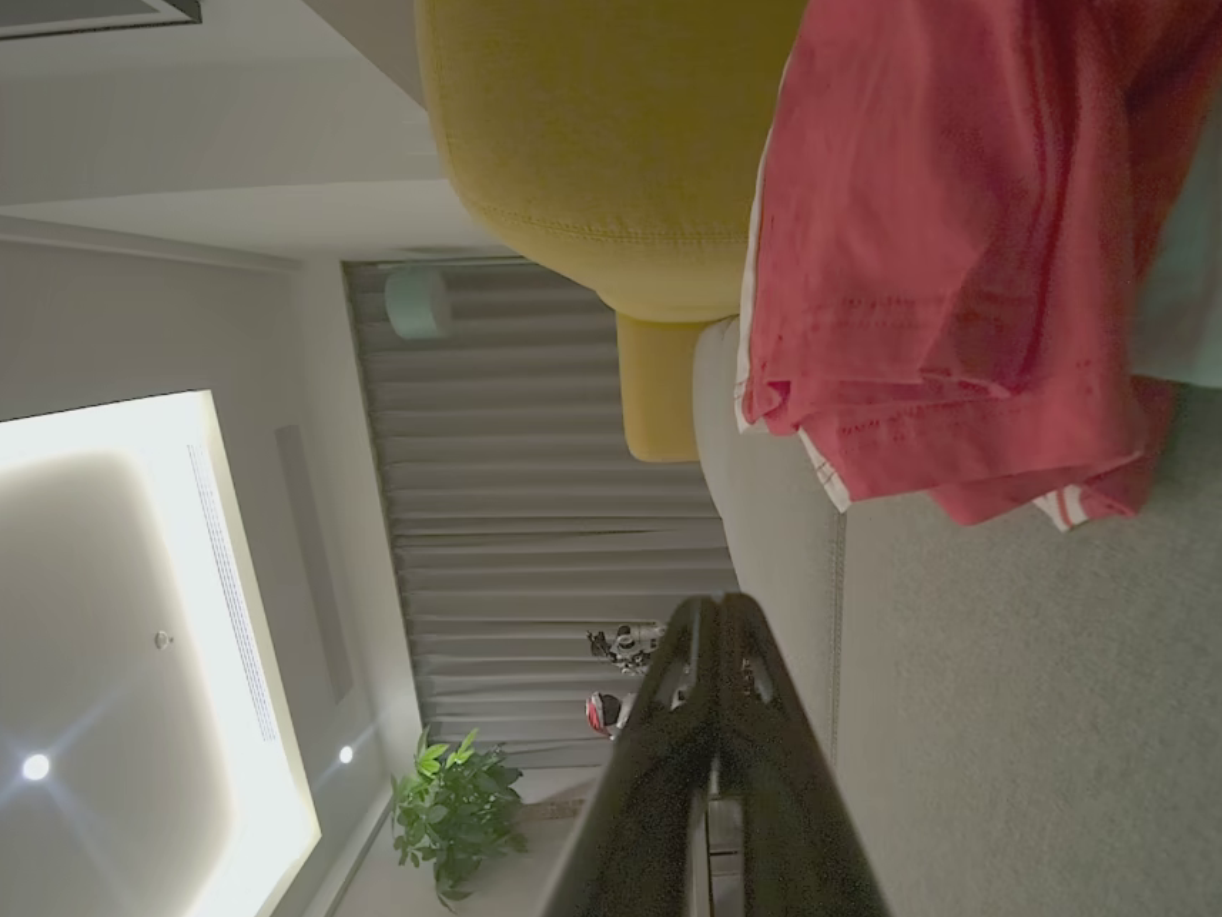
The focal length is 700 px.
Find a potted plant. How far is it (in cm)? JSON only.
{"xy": [454, 810], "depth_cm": 348.5}
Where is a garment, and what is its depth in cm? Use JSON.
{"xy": [967, 248], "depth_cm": 13.4}
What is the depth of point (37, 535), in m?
2.12
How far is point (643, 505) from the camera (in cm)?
403.1
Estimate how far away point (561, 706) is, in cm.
436.2
